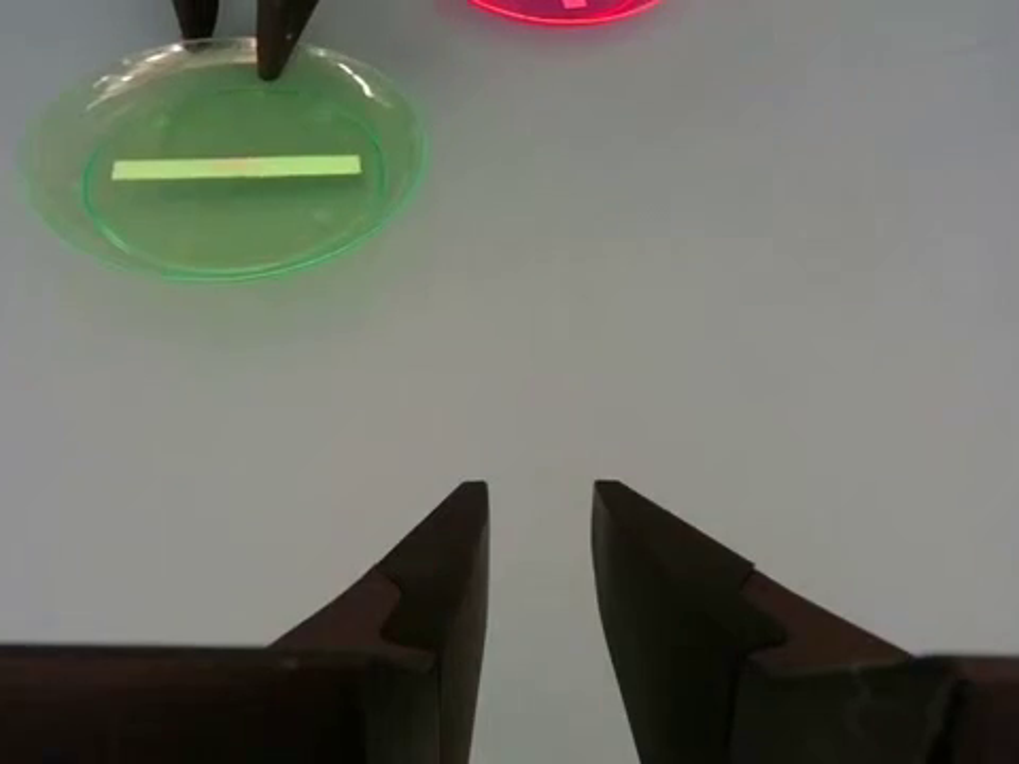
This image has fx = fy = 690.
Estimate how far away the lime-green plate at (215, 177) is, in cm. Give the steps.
True span ≈ 17.3 cm
Opposite edges: (20, 159), (421, 159)
Apparent span = 421 - 20 = 401 px
Depth = focal length · true span / apparent span = 690 · 17.3 / 401 = 29.8 cm
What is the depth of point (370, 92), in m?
0.317
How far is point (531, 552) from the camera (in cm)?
24.2
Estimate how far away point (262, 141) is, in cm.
30.3
